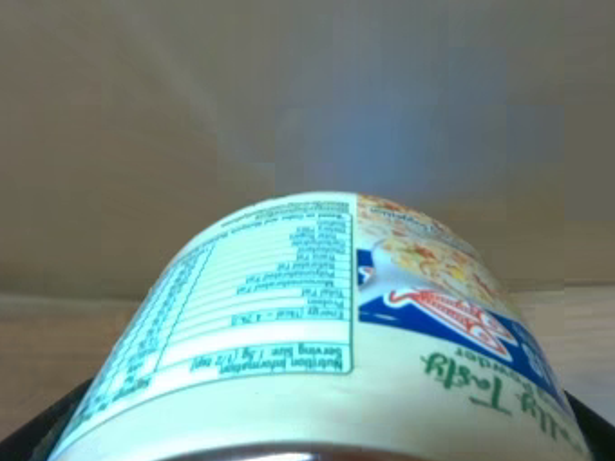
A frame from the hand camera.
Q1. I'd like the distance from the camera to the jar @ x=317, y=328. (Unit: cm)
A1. Approximately 6.7 centimeters.

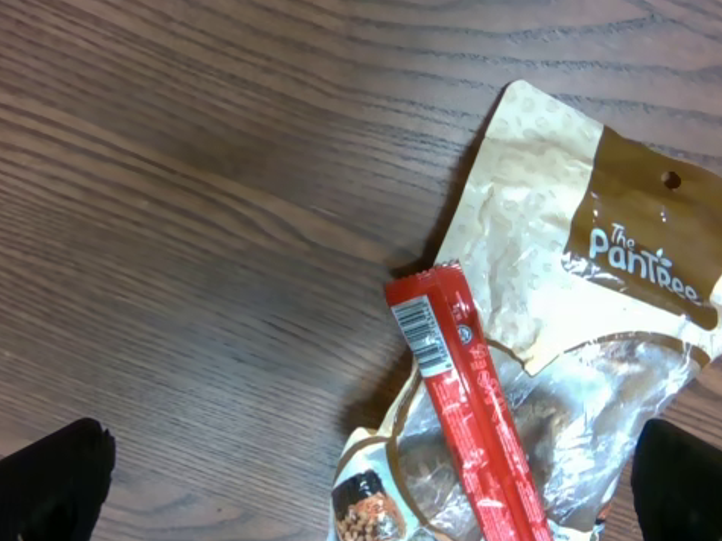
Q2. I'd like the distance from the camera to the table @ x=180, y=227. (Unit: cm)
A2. Approximately 21.4 centimeters.

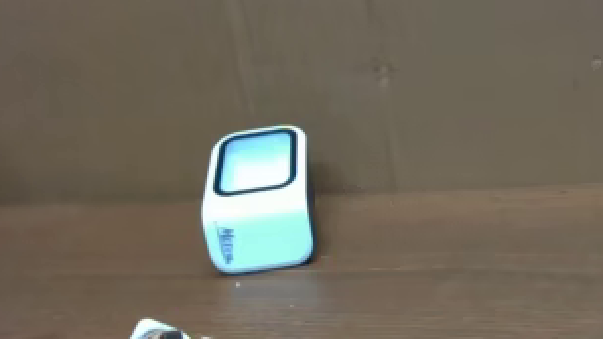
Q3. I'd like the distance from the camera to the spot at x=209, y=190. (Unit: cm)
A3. Approximately 56.3 centimeters.

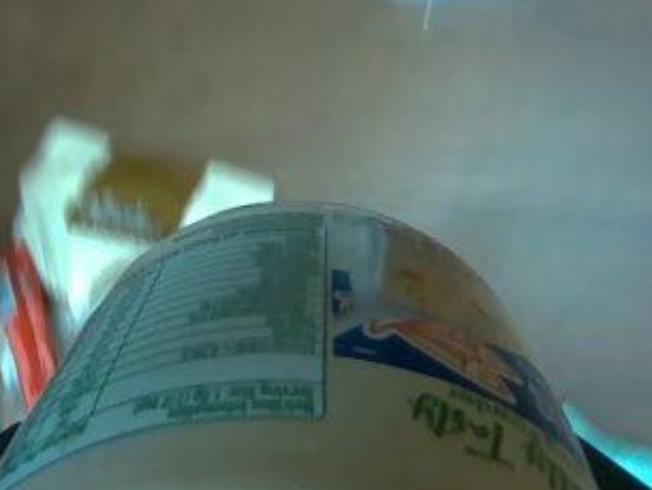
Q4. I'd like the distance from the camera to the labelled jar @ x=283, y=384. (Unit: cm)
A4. Approximately 6.3 centimeters.

